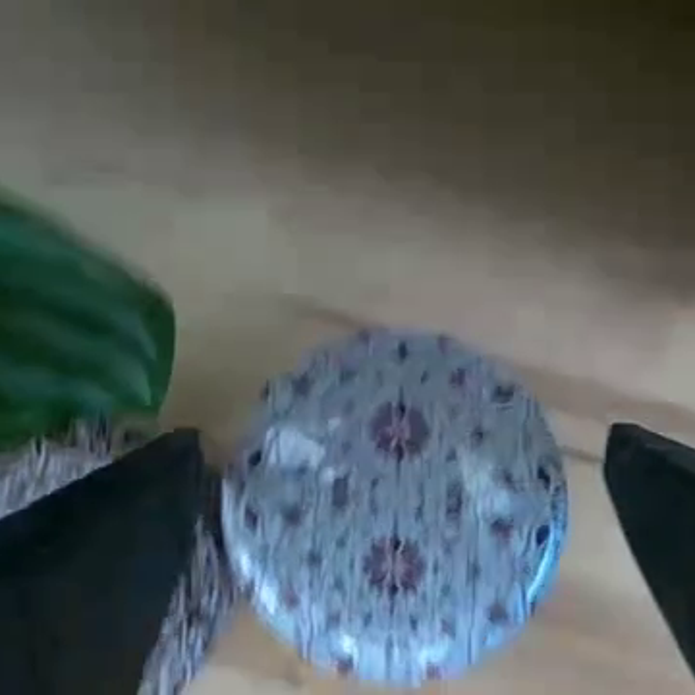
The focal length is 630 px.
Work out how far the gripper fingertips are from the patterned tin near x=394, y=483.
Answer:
about 0.8 centimeters
